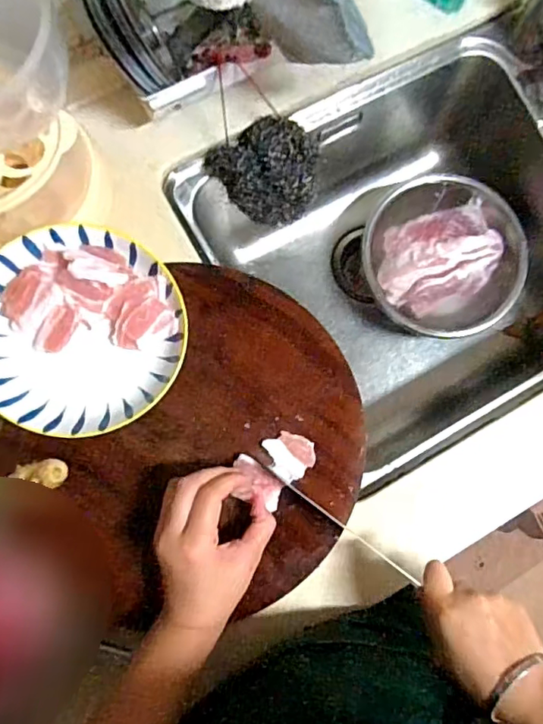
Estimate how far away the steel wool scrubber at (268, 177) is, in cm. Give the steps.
Edges: (240, 132), (306, 210)
Physical span ≈ 10.8 cm
Apparent span = √((306 − 240)² + (210 − 132)²) = 102 px
Focal length ≈ 530 px
Depth = focal length × physical span ÷ apparent span = 530 × 10.8 ÷ 102 = 56.1 cm
